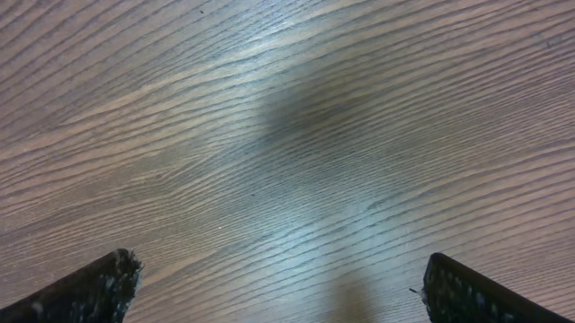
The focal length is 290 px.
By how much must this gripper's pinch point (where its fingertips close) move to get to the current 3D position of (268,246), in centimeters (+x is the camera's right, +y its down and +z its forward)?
(-1.6, 4.9, 18.9)

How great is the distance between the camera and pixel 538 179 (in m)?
0.250

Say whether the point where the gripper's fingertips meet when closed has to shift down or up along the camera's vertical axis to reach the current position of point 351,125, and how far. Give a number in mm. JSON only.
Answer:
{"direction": "up", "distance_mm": 64}

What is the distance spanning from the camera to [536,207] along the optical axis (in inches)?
10.18

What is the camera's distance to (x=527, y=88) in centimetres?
22.5

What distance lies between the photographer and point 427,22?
21.3cm

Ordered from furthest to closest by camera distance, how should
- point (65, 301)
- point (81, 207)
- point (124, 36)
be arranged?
1. point (81, 207)
2. point (124, 36)
3. point (65, 301)

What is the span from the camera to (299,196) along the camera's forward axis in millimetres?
265

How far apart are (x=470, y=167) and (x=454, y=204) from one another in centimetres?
3.6

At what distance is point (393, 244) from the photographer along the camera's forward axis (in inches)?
10.94

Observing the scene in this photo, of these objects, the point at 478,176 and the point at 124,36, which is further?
the point at 478,176

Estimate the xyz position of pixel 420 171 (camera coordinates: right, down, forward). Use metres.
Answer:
(0.118, 0.010, 0.252)

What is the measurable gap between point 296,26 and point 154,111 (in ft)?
0.444

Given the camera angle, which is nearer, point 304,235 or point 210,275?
point 304,235

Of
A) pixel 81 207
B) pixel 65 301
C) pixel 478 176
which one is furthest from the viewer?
pixel 81 207

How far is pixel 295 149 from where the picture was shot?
25.0cm

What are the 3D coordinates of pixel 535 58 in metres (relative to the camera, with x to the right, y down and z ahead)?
(0.189, -0.077, 0.218)

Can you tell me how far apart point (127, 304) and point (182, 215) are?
19.7 centimetres

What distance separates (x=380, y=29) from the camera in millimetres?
216

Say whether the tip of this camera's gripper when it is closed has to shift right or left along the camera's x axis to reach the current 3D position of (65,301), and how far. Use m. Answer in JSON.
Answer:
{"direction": "left", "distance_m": 0.048}

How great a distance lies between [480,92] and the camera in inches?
8.97

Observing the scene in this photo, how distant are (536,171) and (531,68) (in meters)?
0.089

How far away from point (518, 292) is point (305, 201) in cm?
23.8

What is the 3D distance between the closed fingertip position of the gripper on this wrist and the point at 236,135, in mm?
169

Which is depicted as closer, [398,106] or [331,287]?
[398,106]

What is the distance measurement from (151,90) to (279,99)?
0.348 ft

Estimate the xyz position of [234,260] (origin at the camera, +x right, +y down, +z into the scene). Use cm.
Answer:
(-5.1, 10.1, 29.2)
